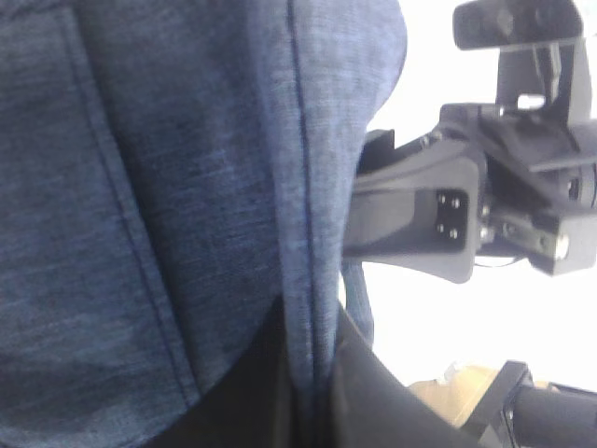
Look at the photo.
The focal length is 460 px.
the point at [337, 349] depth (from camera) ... 8.9 cm
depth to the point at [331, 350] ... 8.9 cm
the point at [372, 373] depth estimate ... 8.1 cm
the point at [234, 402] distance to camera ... 7.2 cm
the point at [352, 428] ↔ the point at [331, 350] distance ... 2.4 cm
